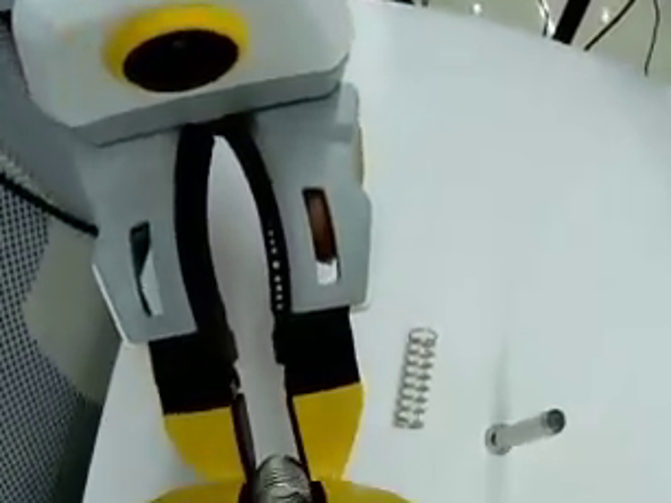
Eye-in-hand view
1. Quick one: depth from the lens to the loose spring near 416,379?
Somewhere near 239 millimeters.
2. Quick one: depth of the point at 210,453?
Somewhere near 125 millimeters.
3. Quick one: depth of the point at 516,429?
Somewhere near 201 millimeters.
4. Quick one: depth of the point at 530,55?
Somewhere near 411 millimeters.
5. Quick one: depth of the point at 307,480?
Somewhere near 119 millimeters.
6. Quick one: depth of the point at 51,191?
Somewhere near 202 millimeters.
